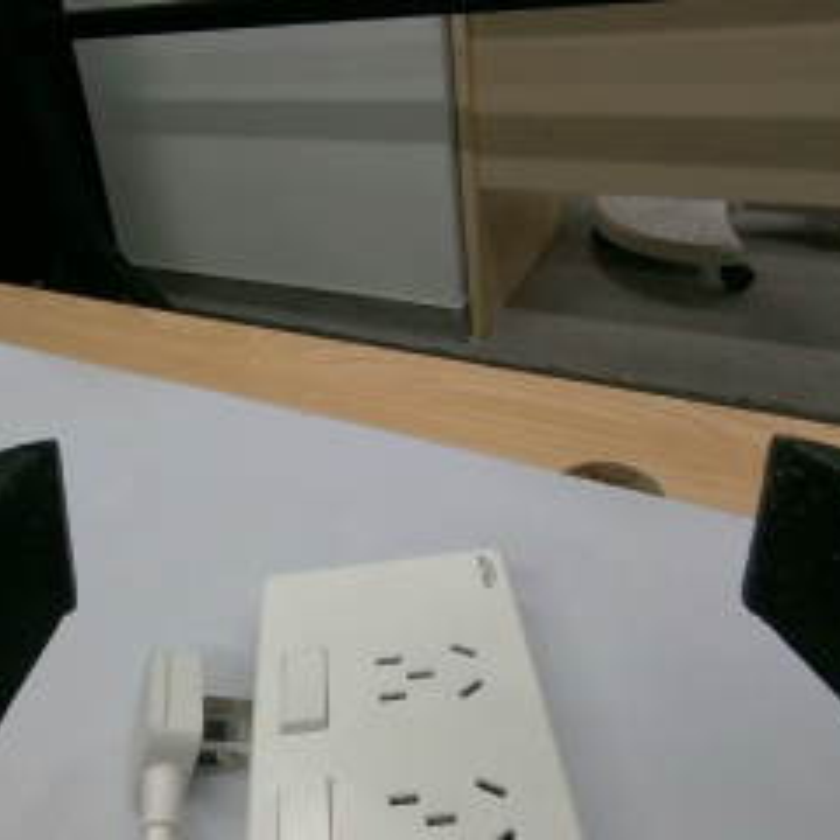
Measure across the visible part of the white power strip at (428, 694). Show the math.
Physical span ≈ 8.5 cm
Edge pixels: (257, 694), (540, 694)
Span in the image = 540 − 257 = 283 px
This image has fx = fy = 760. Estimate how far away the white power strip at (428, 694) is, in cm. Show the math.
Depth = focal length × physical span ÷ span in the image = 760 × 8.5 ÷ 283 = 22.8 cm
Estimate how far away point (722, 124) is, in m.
1.21
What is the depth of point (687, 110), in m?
1.23
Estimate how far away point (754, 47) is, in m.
1.14
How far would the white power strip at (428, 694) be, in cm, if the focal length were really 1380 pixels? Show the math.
Depth = focal length × physical span ÷ span in the image = 1380 × 8.5 ÷ 283 = 41.4 cm
